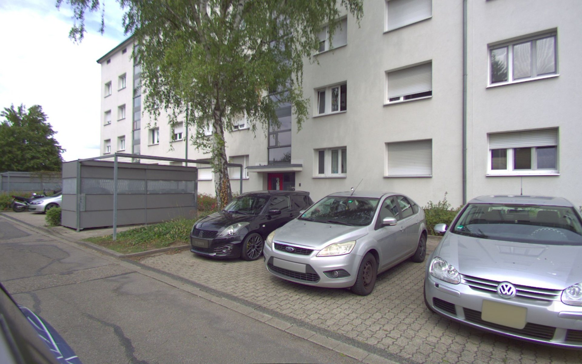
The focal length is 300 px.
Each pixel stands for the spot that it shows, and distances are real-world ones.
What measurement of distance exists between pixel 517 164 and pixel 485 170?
88 cm

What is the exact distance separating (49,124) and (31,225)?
787 inches

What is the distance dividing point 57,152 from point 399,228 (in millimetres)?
29492

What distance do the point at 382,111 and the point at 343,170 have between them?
2983 millimetres

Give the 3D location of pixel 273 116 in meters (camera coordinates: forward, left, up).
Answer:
(12.18, 0.53, 2.53)

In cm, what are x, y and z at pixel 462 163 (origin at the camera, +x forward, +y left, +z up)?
(1004, -585, 57)

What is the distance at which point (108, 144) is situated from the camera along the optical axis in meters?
30.4

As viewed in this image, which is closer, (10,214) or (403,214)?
(403,214)

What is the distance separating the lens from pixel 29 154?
23497 millimetres

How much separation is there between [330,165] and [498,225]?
29.6 feet

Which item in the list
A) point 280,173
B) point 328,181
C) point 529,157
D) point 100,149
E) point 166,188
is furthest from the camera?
point 100,149

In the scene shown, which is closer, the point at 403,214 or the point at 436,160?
the point at 403,214

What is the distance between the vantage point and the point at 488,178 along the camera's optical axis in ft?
31.4

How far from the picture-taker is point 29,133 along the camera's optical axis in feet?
77.5

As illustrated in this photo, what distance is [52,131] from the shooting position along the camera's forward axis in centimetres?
2639

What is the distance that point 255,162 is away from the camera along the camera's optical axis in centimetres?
1631

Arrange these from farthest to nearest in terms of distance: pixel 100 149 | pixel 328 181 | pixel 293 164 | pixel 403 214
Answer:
pixel 100 149 → pixel 293 164 → pixel 328 181 → pixel 403 214

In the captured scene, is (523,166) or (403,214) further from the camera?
(523,166)

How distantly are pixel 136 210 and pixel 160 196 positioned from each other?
3.36 feet

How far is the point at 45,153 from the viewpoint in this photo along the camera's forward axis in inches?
974

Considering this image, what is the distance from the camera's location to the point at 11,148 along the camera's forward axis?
23546mm

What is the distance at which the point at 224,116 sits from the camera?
9.05 meters

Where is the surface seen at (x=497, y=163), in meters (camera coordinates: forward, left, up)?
(9.75, -6.80, 0.54)
